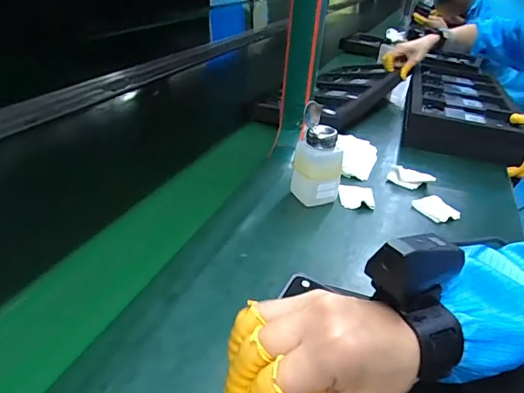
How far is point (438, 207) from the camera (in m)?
0.612
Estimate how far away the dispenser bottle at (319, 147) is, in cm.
57.8
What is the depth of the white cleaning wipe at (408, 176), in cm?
68.4
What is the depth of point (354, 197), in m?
0.613
